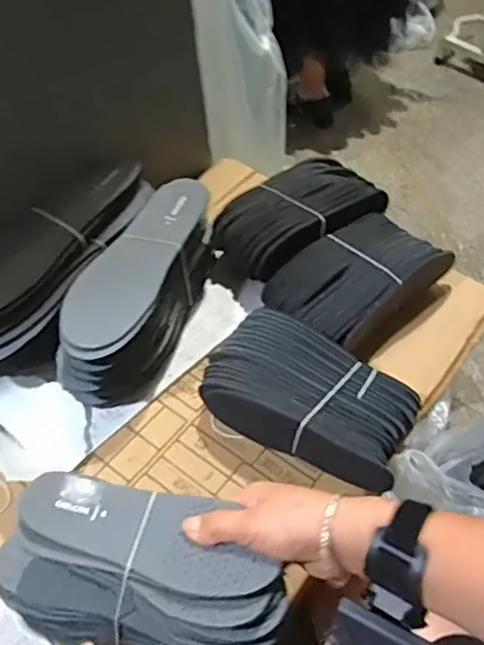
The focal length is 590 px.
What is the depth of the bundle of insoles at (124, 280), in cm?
62.1
